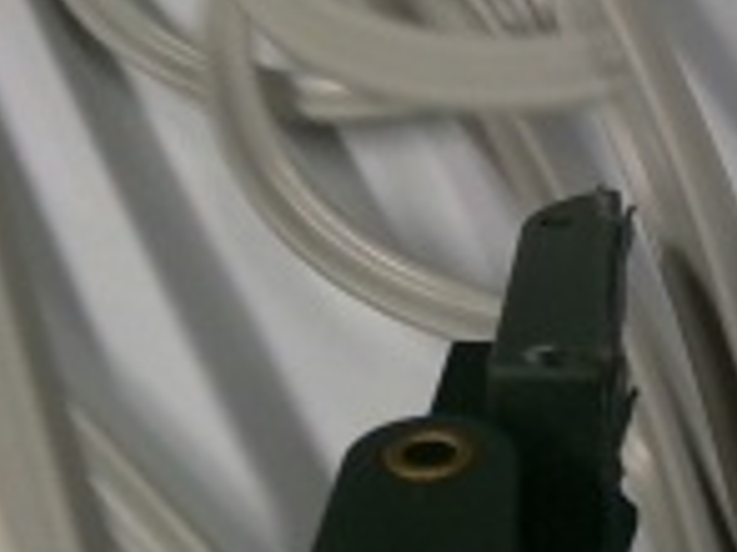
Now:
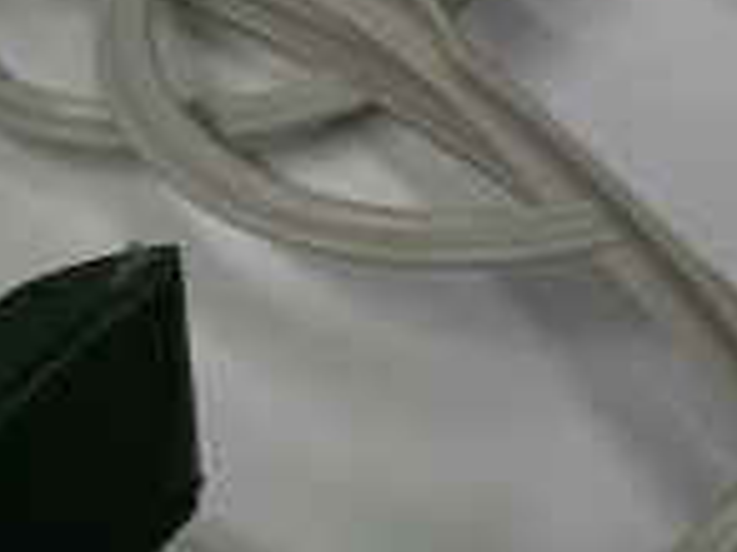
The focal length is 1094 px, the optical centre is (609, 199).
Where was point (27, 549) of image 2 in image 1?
on the gripper
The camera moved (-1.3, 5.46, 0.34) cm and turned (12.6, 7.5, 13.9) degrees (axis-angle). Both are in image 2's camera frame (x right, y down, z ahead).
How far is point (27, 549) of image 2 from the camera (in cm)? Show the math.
Same point in image 1: it moves with the camera, so can't triangulate
Estimated depth ≈ 6.6 cm
